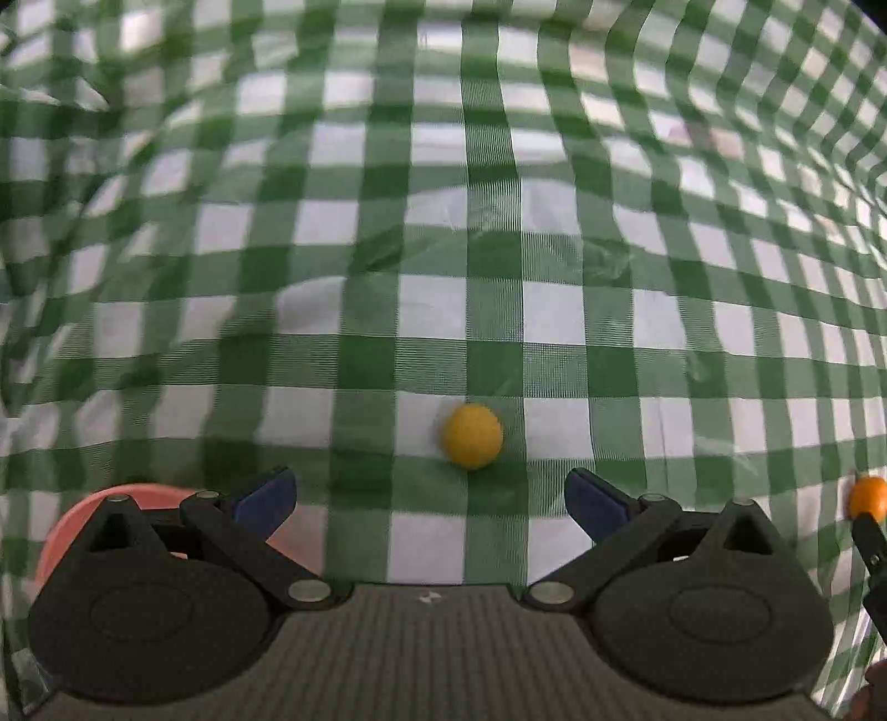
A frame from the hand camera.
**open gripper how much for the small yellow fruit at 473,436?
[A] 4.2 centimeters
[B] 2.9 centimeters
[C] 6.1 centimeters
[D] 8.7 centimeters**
B

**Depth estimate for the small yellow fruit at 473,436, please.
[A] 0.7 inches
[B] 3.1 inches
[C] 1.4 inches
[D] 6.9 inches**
D

